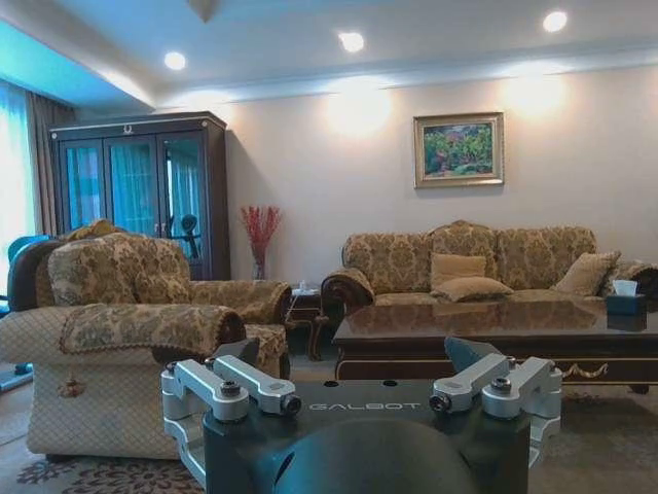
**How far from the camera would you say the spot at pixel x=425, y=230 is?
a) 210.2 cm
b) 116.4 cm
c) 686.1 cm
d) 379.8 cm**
d

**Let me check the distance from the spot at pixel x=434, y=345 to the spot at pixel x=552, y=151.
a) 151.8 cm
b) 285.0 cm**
b

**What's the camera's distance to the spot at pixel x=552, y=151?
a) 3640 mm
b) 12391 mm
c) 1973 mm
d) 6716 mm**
a

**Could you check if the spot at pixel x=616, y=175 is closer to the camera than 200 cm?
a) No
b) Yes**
a

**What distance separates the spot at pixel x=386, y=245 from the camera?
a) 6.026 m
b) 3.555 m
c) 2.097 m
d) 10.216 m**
b

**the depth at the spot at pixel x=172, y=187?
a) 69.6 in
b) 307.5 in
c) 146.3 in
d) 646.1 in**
c

